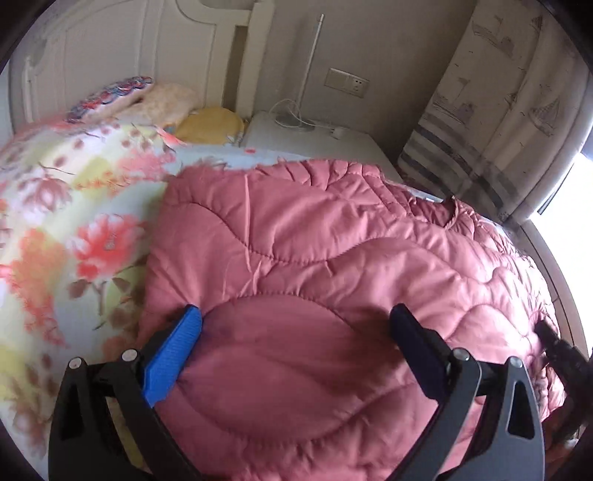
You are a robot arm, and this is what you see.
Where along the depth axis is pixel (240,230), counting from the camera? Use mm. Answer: 137 millimeters
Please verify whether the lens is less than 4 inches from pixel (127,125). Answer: No
